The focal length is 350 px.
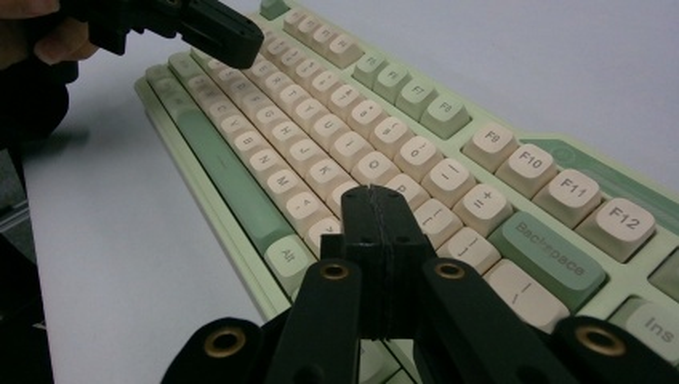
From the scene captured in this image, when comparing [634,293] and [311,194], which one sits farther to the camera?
[311,194]

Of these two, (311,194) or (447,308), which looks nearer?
(447,308)

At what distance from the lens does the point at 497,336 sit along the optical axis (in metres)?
0.051

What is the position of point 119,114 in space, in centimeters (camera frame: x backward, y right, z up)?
(-27.6, -17.5, 6.2)

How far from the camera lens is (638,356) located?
5.0 centimetres

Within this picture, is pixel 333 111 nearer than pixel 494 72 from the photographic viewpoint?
Yes

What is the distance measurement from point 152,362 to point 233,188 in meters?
0.086

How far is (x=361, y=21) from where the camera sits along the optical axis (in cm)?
30.5

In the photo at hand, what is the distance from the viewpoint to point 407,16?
0.977 ft

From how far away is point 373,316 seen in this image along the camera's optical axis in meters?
0.076

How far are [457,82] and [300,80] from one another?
107mm

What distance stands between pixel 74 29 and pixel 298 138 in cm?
14.4

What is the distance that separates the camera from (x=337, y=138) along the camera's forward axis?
0.594 feet

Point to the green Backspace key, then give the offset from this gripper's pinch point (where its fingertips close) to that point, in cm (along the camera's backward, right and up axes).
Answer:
[550, 247], offset (-1.1, 6.7, -1.3)

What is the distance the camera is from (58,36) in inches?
7.66

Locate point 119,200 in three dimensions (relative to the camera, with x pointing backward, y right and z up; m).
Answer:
(-0.219, -0.139, -0.006)

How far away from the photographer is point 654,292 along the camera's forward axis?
0.381 ft

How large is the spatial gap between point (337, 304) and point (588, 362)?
38 millimetres
